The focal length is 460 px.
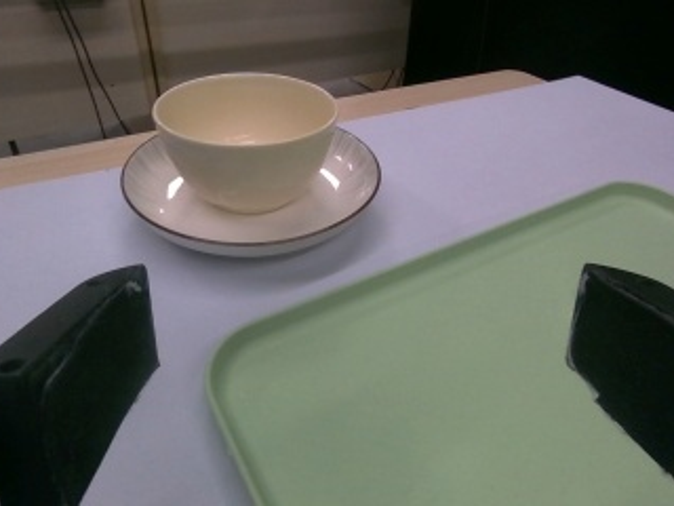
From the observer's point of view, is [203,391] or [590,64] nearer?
[203,391]

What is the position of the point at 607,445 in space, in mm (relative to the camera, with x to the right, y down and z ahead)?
(123, 88, 213)

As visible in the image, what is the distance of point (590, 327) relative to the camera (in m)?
0.088

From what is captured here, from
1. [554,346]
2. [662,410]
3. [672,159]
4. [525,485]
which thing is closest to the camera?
[662,410]

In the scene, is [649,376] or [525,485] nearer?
[649,376]

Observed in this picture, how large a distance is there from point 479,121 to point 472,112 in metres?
0.023

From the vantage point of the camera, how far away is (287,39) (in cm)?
152.3

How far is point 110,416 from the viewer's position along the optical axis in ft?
0.241

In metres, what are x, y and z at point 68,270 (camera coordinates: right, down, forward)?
(-0.167, 0.011, 0.275)

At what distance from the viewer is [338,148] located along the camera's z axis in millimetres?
373

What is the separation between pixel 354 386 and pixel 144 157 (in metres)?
0.232

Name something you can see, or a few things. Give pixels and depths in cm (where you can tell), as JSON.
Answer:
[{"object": "tray", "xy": [458, 370], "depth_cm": 23.9}, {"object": "bowl", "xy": [243, 138]}, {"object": "saucer", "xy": [186, 218], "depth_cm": 31.2}]

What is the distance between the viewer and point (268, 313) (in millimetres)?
242

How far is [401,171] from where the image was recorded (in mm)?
394

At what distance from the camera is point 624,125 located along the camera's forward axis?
1.653 feet

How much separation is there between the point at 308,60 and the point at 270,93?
4.520 ft

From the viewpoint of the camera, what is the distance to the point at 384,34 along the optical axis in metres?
1.690

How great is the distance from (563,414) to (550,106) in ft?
1.362
